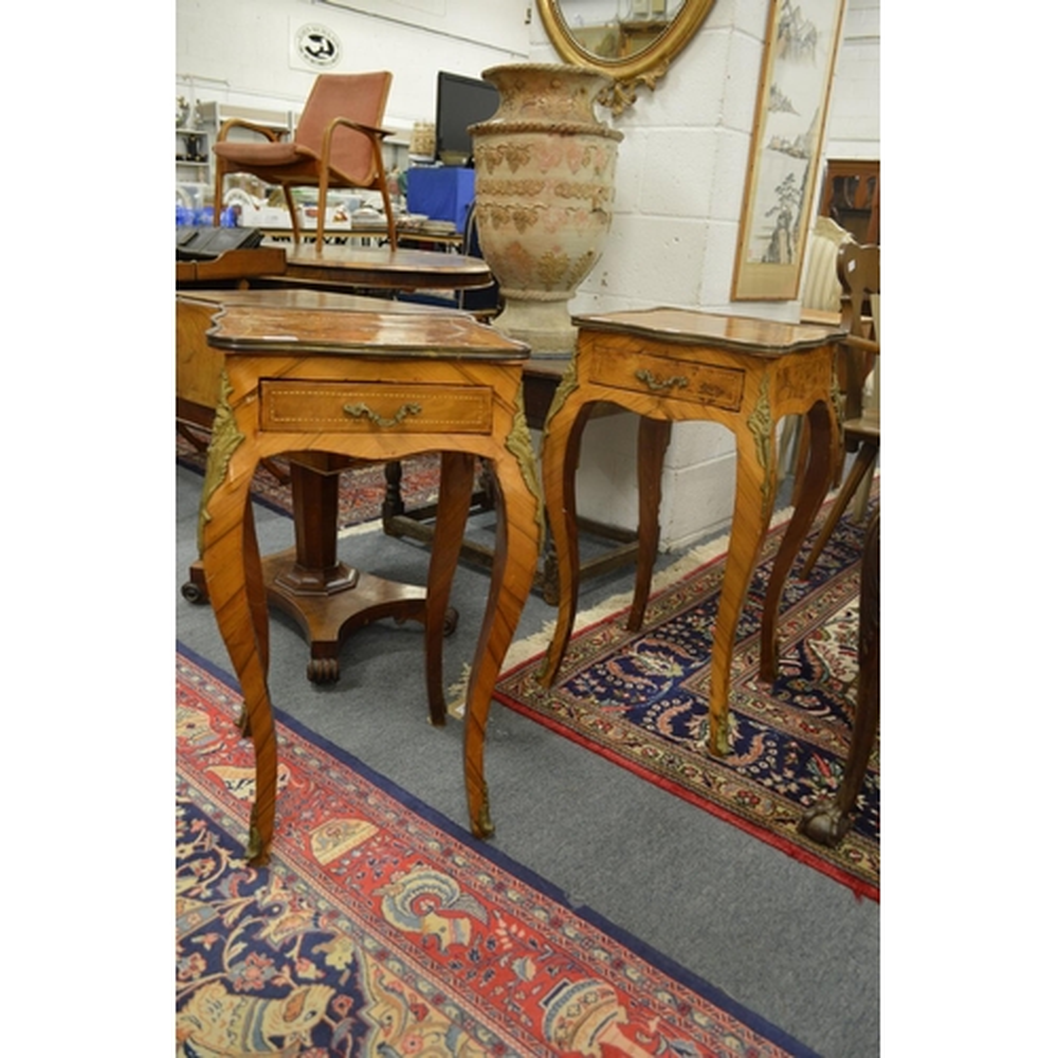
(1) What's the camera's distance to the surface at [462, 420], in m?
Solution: 2.11 m.
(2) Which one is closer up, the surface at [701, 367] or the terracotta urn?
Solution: The surface at [701, 367].
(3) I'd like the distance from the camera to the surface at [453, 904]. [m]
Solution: 2.12 m.
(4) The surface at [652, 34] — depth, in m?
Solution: 3.21 m.
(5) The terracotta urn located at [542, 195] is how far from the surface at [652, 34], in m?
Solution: 0.60 m.
